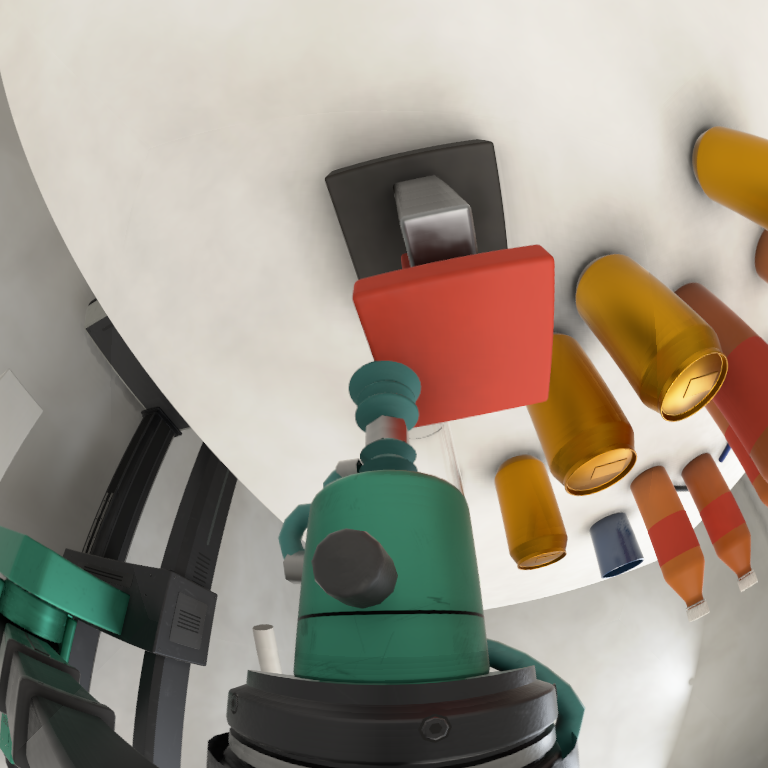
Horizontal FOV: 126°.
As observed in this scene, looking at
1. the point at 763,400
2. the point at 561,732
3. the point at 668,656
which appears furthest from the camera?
the point at 668,656

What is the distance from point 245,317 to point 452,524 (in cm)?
22.6

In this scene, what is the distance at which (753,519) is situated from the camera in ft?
4.465

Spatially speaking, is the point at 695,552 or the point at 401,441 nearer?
the point at 401,441

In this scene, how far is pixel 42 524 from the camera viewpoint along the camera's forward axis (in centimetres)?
56.0

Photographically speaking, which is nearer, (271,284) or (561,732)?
(561,732)

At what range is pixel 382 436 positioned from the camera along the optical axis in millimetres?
95

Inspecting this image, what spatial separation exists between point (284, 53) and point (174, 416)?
3.698ft

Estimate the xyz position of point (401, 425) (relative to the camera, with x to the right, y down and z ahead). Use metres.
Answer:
(0.005, 0.012, 0.100)

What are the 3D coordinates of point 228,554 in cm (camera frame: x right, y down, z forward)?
(-71.2, 78.0, 135.3)

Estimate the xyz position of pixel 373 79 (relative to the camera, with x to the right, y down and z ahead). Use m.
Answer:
(-0.006, -0.166, 0.139)

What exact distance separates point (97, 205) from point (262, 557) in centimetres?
183.0

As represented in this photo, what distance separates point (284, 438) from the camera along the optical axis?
0.336 metres

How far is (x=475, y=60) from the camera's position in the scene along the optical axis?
0.421 ft

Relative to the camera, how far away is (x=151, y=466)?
0.895 metres

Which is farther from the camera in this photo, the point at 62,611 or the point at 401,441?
the point at 62,611

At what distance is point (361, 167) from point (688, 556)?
0.545 metres

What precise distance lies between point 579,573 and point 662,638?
153.7cm

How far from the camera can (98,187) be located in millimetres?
160

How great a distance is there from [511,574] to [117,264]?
879mm

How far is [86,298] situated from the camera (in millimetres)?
854

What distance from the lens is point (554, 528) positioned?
0.933 ft

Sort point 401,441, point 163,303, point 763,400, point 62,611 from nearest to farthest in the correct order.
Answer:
point 401,441
point 763,400
point 163,303
point 62,611
